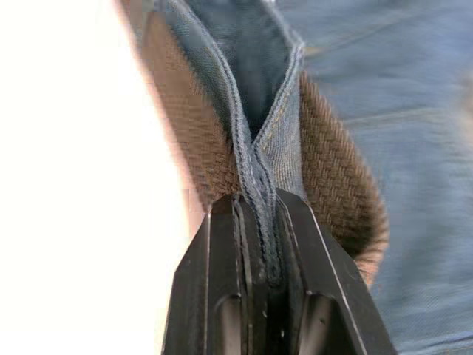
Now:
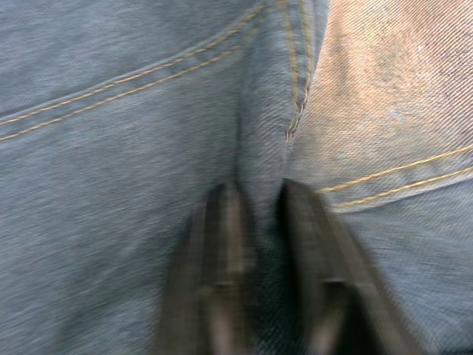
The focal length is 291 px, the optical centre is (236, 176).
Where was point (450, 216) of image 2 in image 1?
out of view
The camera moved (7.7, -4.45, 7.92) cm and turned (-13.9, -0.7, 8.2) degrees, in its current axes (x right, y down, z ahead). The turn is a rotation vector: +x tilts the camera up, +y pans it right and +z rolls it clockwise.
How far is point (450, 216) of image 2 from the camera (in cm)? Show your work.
In image 1: out of view, so can't triangulate
Estimated depth ≈ 9.0 cm
